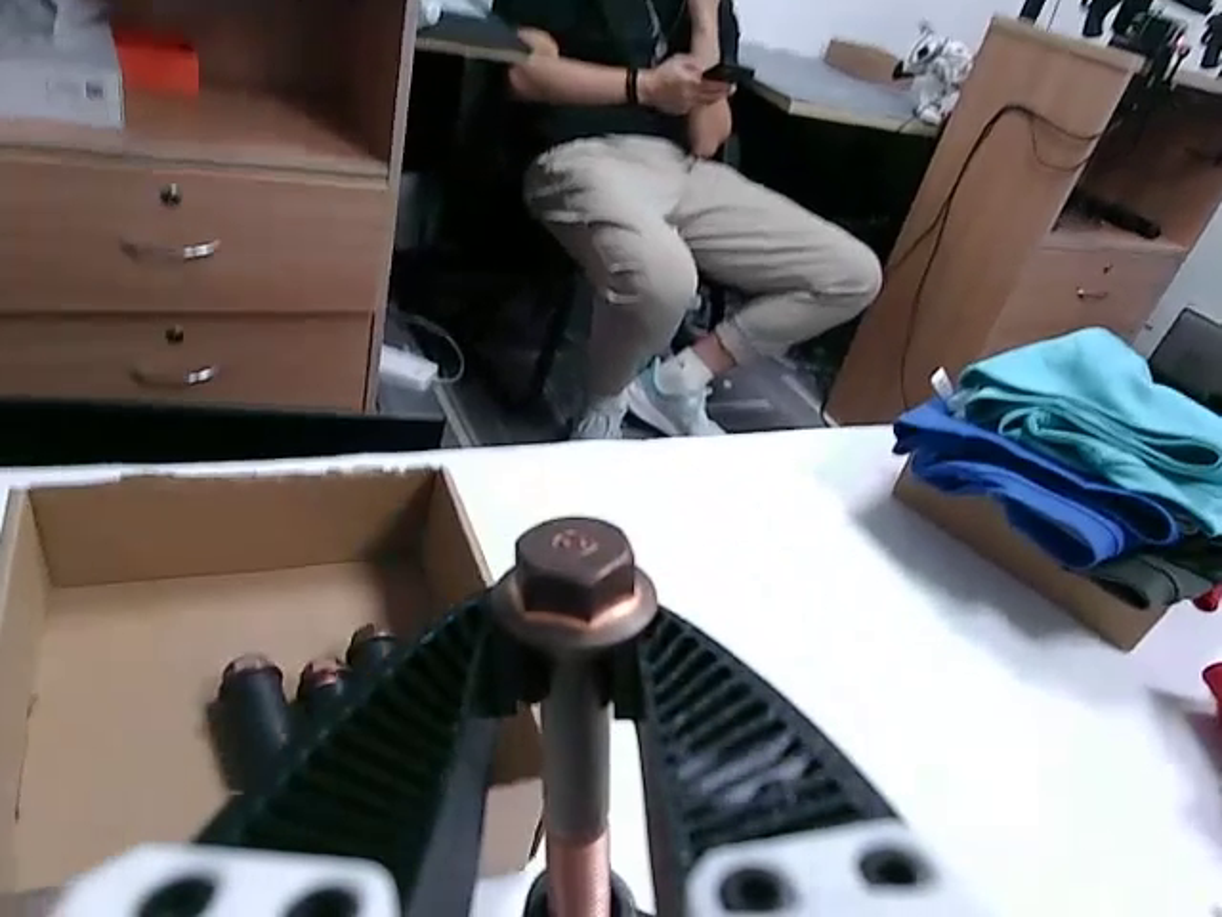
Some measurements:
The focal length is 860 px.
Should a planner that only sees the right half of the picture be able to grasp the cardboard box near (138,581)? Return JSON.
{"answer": "no"}
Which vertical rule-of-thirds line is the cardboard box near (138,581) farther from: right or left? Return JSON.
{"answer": "right"}
